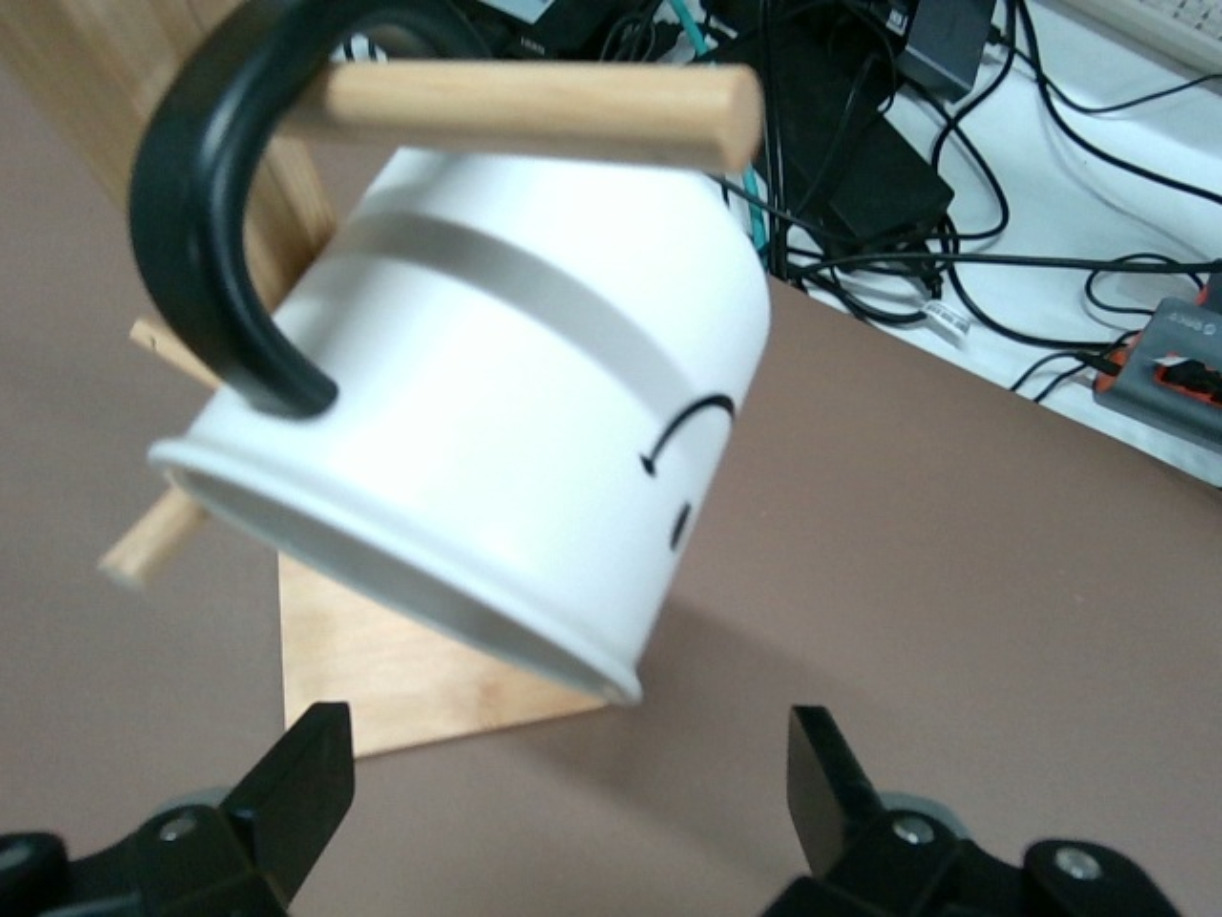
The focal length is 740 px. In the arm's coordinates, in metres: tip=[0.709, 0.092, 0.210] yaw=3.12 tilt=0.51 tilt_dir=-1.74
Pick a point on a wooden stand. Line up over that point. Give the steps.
Wooden stand: at (96, 62)
Where the gripper would land: (565, 770)
Error right in the picture ≈ -0.061 m
Error up in the picture ≈ 0.074 m
Picture right, in the arm's axes = (cos(yaw), sin(yaw)) = (cos(3.12), sin(3.12)) = (-1.000, 0.022)
Picture up, in the arm's axes = (-sin(yaw), cos(yaw)) = (-0.022, -1.000)
Move = error right × picture right + error up × picture up = -0.061 × (-1.000, 0.022) + 0.074 × (-0.022, -1.000) = (0.059, -0.075) m
Target = tip + move = (0.709, 0.092) + (0.059, -0.075) = (0.768, 0.017) m
Distance to move = √(0.059² + (-0.075)²) = 0.095 m
Already lined up (within 0.02 m)? 0.095 ≥ 0.02, so no
